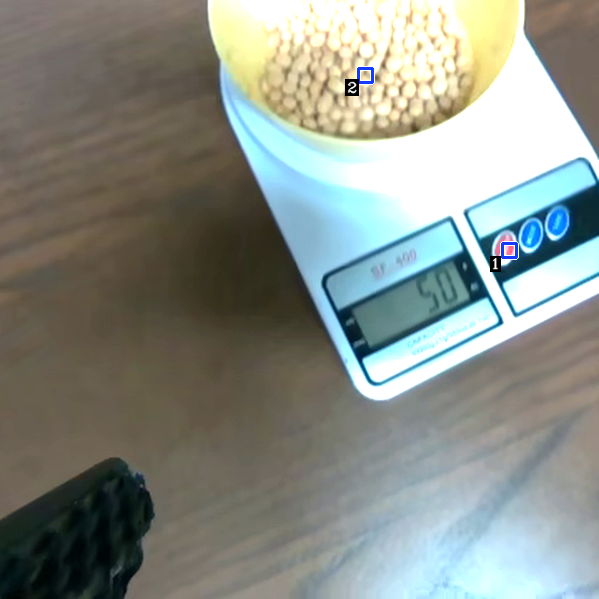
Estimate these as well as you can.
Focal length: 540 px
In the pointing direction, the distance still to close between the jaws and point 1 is 6.5 in.
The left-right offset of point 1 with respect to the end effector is 2.4 in right.
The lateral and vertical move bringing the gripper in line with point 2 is 0.3 in left and 2.2 in up.
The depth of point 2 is 9.2 in.
